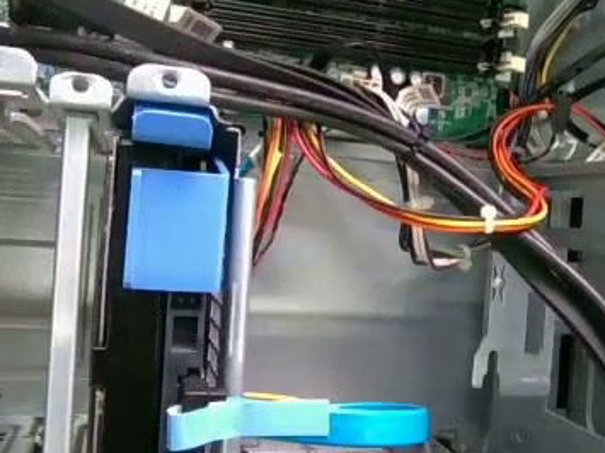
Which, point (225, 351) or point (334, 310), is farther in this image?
point (334, 310)

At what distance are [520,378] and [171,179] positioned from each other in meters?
0.195

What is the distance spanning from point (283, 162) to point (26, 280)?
0.126 metres

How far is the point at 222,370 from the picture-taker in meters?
0.160

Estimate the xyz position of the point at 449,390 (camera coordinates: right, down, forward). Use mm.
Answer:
(74, 83, 338)

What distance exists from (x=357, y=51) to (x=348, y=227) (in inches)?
3.24

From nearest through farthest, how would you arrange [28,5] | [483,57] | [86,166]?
[86,166] < [28,5] < [483,57]

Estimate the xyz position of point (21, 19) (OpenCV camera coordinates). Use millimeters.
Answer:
(-100, -74, 241)

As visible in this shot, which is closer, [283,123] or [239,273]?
[239,273]

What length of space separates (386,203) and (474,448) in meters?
0.170

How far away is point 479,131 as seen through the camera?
308 millimetres

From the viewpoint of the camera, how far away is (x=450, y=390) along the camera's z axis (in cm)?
33.8

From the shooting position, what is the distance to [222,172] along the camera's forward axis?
0.155 metres

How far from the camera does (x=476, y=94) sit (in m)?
0.317

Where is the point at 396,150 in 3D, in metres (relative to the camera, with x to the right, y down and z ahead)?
(0.034, -0.028, 0.244)

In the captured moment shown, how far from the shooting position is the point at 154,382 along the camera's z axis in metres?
0.150

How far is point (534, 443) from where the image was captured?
0.962 ft

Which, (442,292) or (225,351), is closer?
(225,351)

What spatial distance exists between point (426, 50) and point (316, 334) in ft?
0.463

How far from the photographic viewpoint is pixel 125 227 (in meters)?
0.147

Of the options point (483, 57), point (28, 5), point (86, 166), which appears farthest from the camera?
point (483, 57)

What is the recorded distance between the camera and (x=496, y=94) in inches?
12.56
